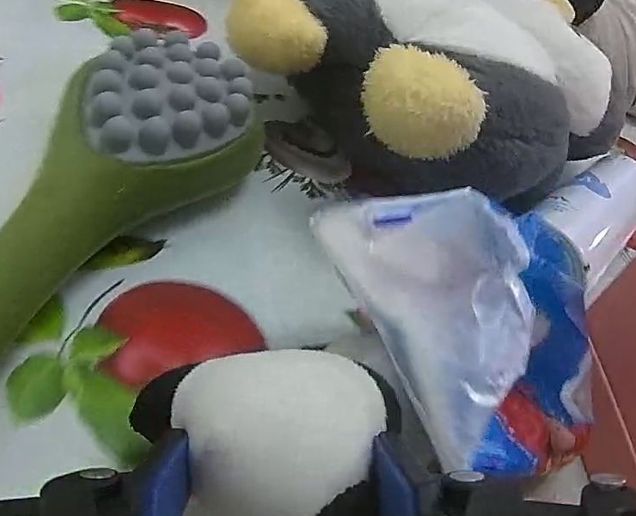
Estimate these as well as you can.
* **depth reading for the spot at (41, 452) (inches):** 8
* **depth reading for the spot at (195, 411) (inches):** 6
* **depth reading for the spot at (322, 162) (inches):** 15
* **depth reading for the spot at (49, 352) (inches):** 9
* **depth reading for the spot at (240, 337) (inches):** 10
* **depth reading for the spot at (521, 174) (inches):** 13
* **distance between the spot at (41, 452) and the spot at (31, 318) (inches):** 2
